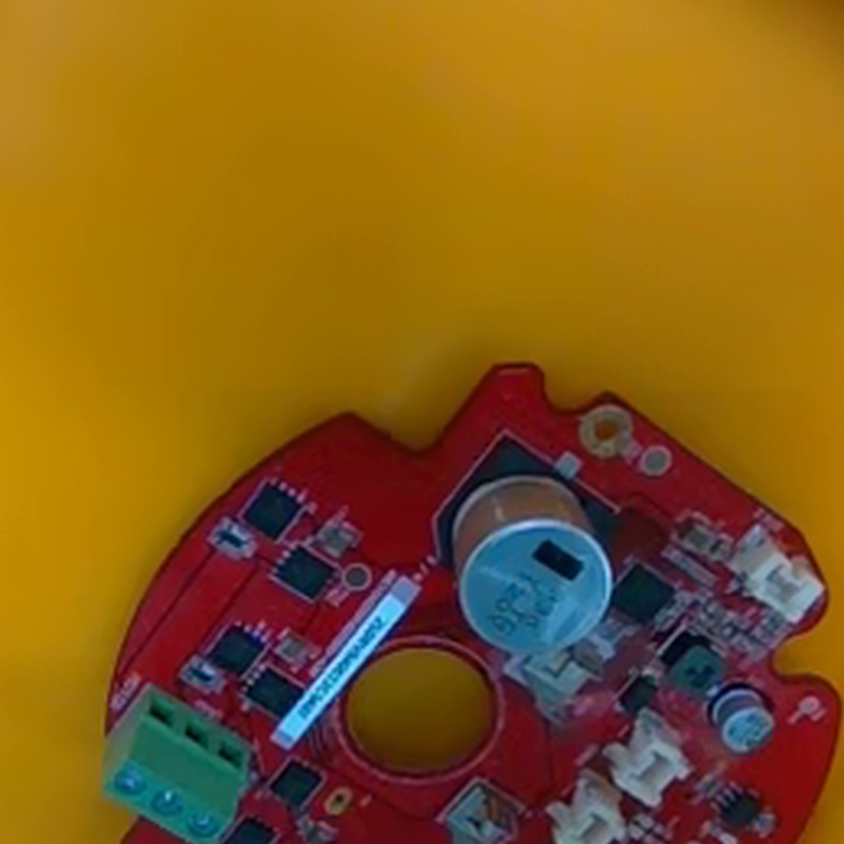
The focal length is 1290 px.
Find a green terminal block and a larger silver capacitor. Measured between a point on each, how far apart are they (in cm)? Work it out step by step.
Green terminal block: pixel (190, 777), depth ≈ 15.2 cm
Larger silver capacitor: pixel (529, 568), depth ≈ 13.6 cm
Offset across the image ≈ 4.5 cm
Depth offset = 15.2 - 13.6 = 1.6 cm
Straight-line distance = sqrt(offset across the image^2 + depth offset^2) = sqrt(4.5^2 + 1.6^2) = 4.8 cm
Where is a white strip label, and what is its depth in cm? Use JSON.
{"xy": [392, 604], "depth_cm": 15.5}
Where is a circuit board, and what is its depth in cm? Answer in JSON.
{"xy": [614, 790], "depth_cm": 16.4}
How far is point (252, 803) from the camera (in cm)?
16.9
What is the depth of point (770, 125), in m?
0.137
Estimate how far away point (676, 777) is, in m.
0.156
